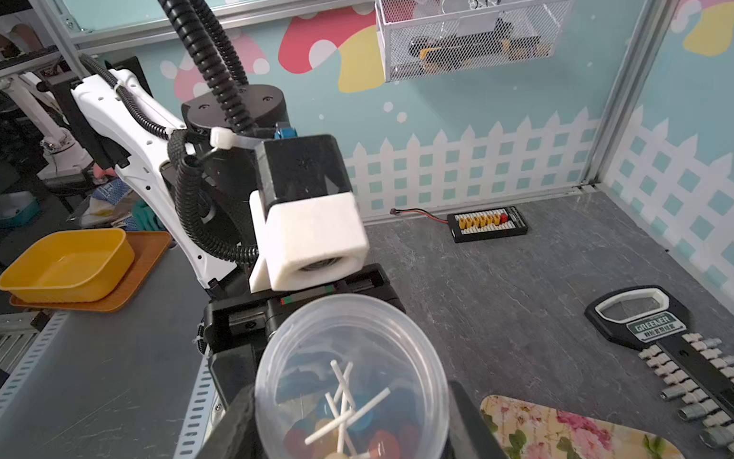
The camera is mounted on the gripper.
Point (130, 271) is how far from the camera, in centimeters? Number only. 69.2
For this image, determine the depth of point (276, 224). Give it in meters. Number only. 0.104
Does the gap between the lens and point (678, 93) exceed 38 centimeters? yes
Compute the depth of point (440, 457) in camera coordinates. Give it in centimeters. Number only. 8.7
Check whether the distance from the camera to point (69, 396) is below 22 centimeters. no
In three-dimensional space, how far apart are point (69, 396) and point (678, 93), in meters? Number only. 1.169
